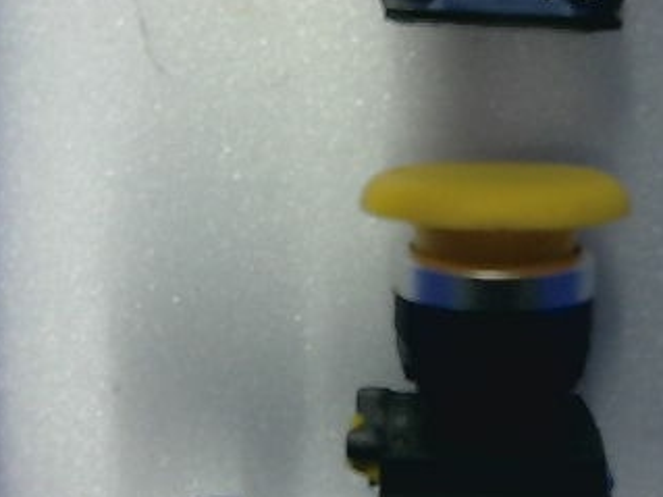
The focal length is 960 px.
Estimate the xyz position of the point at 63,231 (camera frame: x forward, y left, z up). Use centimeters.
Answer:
(16.9, 4.4, 0.3)

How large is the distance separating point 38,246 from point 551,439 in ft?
0.30

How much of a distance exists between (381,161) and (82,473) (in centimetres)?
7.4

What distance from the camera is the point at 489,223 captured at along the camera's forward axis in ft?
0.44

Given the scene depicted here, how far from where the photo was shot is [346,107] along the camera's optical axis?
0.16m

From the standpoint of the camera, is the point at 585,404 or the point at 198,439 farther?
the point at 198,439

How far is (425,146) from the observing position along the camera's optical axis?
15.9cm

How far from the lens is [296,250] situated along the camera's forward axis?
165 mm

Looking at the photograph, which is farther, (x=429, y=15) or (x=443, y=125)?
(x=443, y=125)

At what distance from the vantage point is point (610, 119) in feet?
0.51

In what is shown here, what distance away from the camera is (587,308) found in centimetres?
13.9

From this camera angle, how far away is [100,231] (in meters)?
0.17

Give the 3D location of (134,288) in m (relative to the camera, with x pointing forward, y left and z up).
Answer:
(0.169, 0.033, -0.006)

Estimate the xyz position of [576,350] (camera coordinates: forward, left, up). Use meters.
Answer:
(0.139, -0.036, -0.015)

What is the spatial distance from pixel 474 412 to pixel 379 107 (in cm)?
5.3

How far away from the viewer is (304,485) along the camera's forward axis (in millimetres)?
171

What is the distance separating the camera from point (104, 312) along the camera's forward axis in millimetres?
170

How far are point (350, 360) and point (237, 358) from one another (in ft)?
0.06

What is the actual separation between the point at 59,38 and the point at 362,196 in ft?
0.19

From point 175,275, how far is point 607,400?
76 mm

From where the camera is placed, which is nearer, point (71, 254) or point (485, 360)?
point (485, 360)
